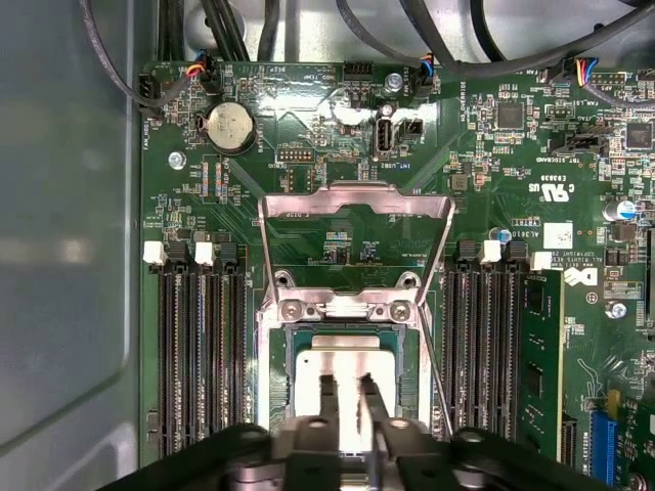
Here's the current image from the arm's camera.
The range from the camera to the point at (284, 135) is 17.7 cm.
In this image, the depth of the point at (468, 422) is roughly 17.7 cm.
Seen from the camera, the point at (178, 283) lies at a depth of 17.4 cm.
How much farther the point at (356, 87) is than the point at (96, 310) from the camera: 2.8 cm.
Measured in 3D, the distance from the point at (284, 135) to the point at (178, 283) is 7.9 cm.
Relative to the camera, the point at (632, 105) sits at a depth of 16.6 cm.
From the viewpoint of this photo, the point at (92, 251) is 14.6 cm away.
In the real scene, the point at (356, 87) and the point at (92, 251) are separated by 12.6 cm, point to point.
